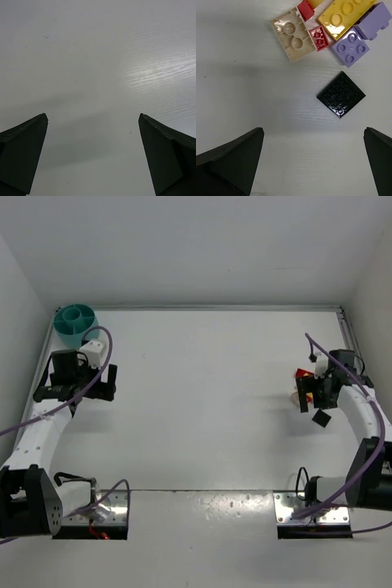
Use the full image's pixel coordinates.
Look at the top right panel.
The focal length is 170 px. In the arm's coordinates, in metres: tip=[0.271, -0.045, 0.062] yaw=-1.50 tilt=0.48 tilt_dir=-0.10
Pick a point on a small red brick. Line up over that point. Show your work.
Small red brick: pixel (319, 37)
Spot straight below the gripper: (308, 98)
Gap right in the image ≈ 0.013 m
Gap up in the image ≈ 0.075 m
Image right, in the arm's axes = (cos(yaw), sin(yaw)) = (cos(-1.50), sin(-1.50)) = (0.071, -0.997)
Image up, in the arm's axes = (-sin(yaw), cos(yaw)) = (0.997, 0.071)
Move = gap right × image right + gap up × image up = 0.013 × (0.071, -0.997) + 0.075 × (0.997, 0.071) = (0.076, -0.008) m
New position = tip + move = (0.271, -0.045) + (0.076, -0.008) = (0.347, -0.053) m
Distance to move = √(0.076² + (-0.008)²) = 0.076 m
Lined up before moving (within 0.02 m)? 0.076 ≥ 0.02, so no
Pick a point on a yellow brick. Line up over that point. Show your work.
Yellow brick: pixel (345, 17)
Spot straight below the gripper: (308, 98)
Gap right in the image ≈ 0.041 m
Gap up in the image ≈ 0.095 m
Image right, in the arm's axes = (cos(yaw), sin(yaw)) = (cos(-1.50), sin(-1.50)) = (0.071, -0.997)
Image up, in the arm's axes = (-sin(yaw), cos(yaw)) = (0.997, 0.071)
Move = gap right × image right + gap up × image up = 0.041 × (0.071, -0.997) + 0.095 × (0.997, 0.071) = (0.098, -0.034) m
New position = tip + move = (0.271, -0.045) + (0.098, -0.034) = (0.369, -0.079) m
Distance to move = √(0.098² + (-0.034)²) = 0.104 m
Lined up before moving (within 0.02 m)? 0.104 ≥ 0.02, so no
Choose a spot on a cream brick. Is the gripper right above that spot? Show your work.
Cream brick: pixel (294, 35)
Spot straight below the gripper: (308, 98)
Gap right in the image ≈ -0.015 m
Gap up in the image ≈ 0.078 m
Image right, in the arm's axes = (cos(yaw), sin(yaw)) = (cos(-1.50), sin(-1.50)) = (0.071, -0.997)
Image up, in the arm's axes = (-sin(yaw), cos(yaw)) = (0.997, 0.071)
Move = gap right × image right + gap up × image up = -0.015 × (0.071, -0.997) + 0.078 × (0.997, 0.071) = (0.077, 0.020) m
New position = tip + move = (0.271, -0.045) + (0.077, 0.020) = (0.348, -0.025) m
Distance to move = √(0.077² + 0.020²) = 0.080 m
Lined up (within 0.02 m)? 0.080 ≥ 0.02, so no
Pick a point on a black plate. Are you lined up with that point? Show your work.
Black plate: pixel (341, 94)
Spot straight below the gripper: (308, 98)
Gap right in the image ≈ 0.044 m
Gap up in the image ≈ 0.006 m
Image right, in the arm's axes = (cos(yaw), sin(yaw)) = (cos(-1.50), sin(-1.50)) = (0.071, -0.997)
Image up, in the arm's axes = (-sin(yaw), cos(yaw)) = (0.997, 0.071)
Move = gap right × image right + gap up × image up = 0.044 × (0.071, -0.997) + 0.006 × (0.997, 0.071) = (0.009, -0.043) m
New position = tip + move = (0.271, -0.045) + (0.009, -0.043) = (0.280, -0.088) m
Distance to move = √(0.009² + (-0.043)²) = 0.044 m
Lined up (within 0.02 m)? 0.044 ≥ 0.02, so no
